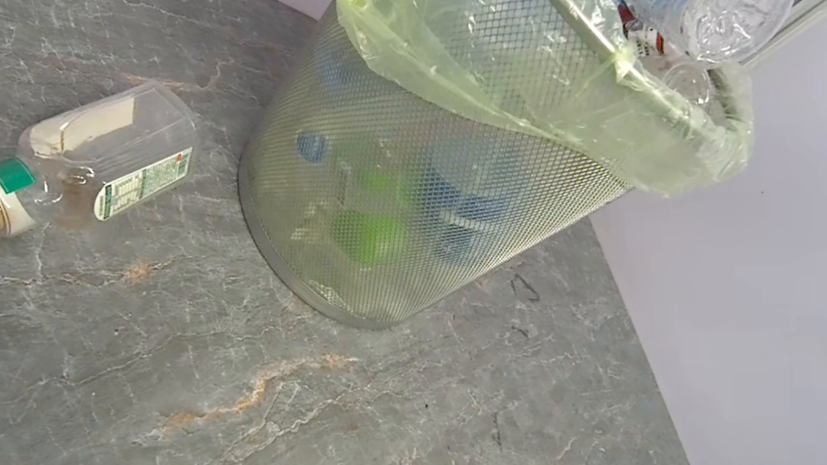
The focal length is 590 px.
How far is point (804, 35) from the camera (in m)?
0.769
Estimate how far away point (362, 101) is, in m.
0.351
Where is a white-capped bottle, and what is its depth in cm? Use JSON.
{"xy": [107, 152], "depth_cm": 36.2}
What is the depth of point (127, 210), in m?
0.420
